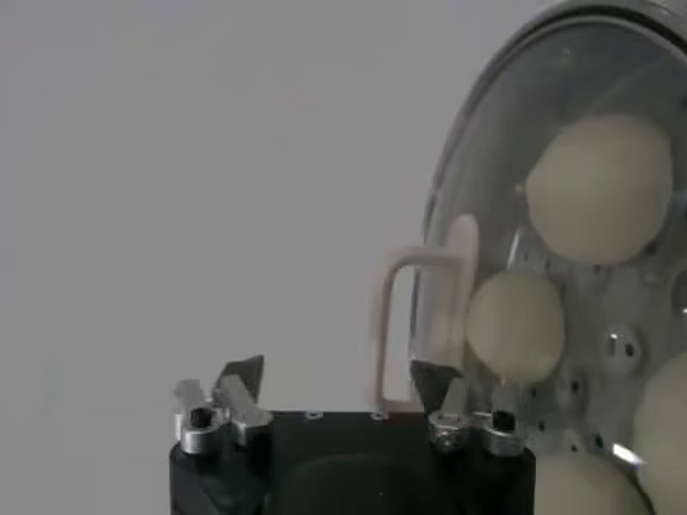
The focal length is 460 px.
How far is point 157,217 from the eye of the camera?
0.528m

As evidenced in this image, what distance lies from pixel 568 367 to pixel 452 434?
178 millimetres

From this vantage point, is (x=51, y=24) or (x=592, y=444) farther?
(x=51, y=24)

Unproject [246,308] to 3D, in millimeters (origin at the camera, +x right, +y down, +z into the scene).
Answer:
(-121, 64, 569)

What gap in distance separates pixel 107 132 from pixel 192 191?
0.117m

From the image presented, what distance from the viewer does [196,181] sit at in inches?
20.57

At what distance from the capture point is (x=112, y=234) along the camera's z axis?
53.2cm

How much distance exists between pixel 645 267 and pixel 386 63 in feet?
1.225

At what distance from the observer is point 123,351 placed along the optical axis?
565 mm

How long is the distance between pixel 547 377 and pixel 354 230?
307 millimetres

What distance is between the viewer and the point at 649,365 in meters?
0.241

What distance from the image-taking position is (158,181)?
1.701ft

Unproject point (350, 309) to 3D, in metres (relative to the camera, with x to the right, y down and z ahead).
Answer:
(0.008, 0.066, 0.585)

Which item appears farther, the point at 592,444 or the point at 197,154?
the point at 197,154

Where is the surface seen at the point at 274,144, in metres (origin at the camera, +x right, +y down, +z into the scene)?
(-0.080, -0.129, 0.527)

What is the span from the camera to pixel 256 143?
20.61 inches

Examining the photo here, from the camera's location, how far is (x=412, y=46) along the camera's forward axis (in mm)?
527

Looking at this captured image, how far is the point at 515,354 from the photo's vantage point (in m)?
0.294

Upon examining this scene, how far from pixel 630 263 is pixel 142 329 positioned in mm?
516

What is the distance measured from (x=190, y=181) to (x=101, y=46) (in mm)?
174

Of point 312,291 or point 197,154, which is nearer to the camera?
point 197,154
